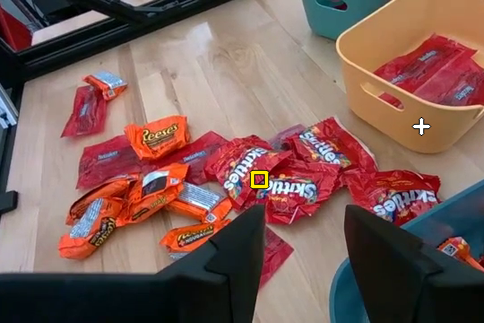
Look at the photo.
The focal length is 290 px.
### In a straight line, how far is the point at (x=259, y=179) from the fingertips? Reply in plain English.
approx 16.7 cm

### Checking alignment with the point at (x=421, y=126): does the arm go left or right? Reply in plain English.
Should be right.

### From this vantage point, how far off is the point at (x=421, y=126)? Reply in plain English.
The camera is 24.5 cm from the point at (x=421, y=126).

